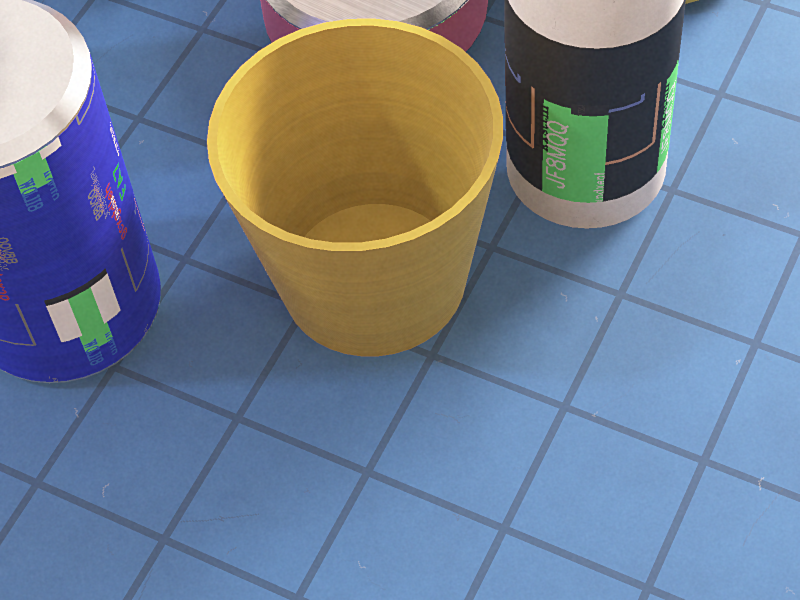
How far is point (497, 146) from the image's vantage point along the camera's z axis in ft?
1.685

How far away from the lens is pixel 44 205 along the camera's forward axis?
493 mm

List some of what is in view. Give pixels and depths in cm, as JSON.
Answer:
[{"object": "cup", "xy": [360, 174], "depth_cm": 59.0}]

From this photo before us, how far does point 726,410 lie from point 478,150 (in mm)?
116

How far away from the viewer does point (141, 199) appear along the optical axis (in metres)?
0.612

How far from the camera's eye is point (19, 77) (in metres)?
0.485

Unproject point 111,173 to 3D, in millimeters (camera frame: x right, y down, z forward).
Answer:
(-87, -38, 515)

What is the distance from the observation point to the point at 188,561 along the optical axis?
53.4 centimetres

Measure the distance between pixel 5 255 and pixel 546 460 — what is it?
0.588ft

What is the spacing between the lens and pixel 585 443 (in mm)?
548

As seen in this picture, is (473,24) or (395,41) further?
(473,24)

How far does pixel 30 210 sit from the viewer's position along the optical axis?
49.2 centimetres

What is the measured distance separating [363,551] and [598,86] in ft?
0.529

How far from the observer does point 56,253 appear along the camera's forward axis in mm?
512

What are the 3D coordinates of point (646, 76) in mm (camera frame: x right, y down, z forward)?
(77, -69, 533)

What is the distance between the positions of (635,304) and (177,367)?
0.507 feet

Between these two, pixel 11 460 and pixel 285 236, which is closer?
pixel 285 236
